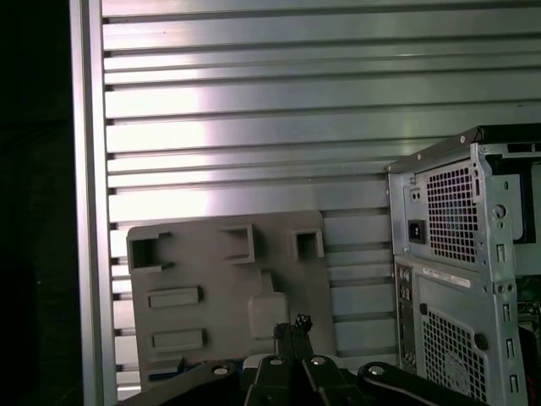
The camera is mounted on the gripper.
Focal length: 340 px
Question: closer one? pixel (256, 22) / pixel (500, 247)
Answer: Pixel (500, 247).

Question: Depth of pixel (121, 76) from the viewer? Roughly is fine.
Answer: 0.38 meters.

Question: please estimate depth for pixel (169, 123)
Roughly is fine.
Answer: 0.38 meters.

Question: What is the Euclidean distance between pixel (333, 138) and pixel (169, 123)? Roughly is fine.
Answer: 0.19 meters.

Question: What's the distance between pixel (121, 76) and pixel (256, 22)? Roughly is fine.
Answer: 0.17 meters.

